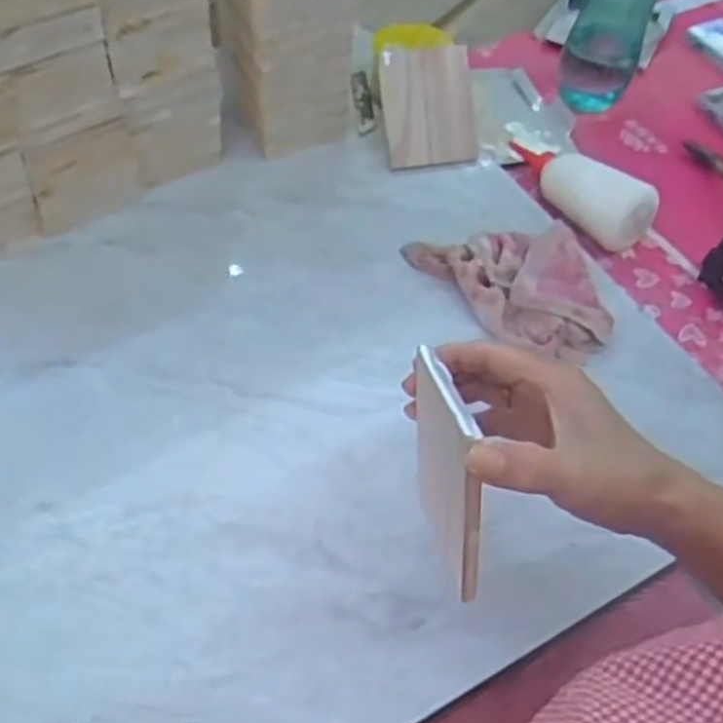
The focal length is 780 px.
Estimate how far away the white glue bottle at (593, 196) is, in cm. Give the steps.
Edge pixels: (509, 145), (657, 213)
Physical size ≈ 15.1 cm
Apparent size = sqrt((657 - 509)^2 + (213 - 145)^2) = 163 px
Distance from the camera = focal length * physical size / apparent size = 780 * 15.1 / 163 = 72.3 cm
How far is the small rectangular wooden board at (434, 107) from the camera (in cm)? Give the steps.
Edge pixels: (420, 49), (434, 166)
Physical size ≈ 11.4 cm
Apparent size = sqrt((434 - 420)^2 + (166 - 49)^2) = 118 px
Distance from the camera = focal length * physical size / apparent size = 780 * 11.4 / 118 = 75.4 cm
